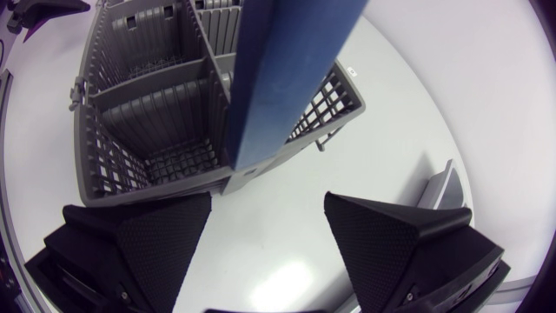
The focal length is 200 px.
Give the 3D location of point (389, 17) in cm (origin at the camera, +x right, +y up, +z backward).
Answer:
(32.2, 34.6, -37.4)

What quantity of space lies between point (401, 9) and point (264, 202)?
554 millimetres

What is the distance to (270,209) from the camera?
0.188 meters

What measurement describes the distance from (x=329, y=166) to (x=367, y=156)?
0.066m

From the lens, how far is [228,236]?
0.168 metres

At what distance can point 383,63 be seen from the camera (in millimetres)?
348

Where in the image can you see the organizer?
(439, 188)

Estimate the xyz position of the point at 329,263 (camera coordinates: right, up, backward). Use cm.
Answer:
(6.6, -12.8, -18.4)

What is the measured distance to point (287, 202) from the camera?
0.641 ft

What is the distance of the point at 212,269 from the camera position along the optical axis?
153 millimetres

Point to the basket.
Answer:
(148, 113)

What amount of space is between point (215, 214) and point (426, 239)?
0.169 meters

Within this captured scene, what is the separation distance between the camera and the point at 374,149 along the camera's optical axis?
10.00 inches

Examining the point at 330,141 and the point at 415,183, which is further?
the point at 415,183

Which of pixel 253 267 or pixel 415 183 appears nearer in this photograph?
pixel 253 267

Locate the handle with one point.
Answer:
(287, 70)

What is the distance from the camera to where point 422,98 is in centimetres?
36.3

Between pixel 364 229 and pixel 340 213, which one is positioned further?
pixel 340 213

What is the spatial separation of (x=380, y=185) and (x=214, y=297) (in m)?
0.243

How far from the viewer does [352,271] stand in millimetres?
71
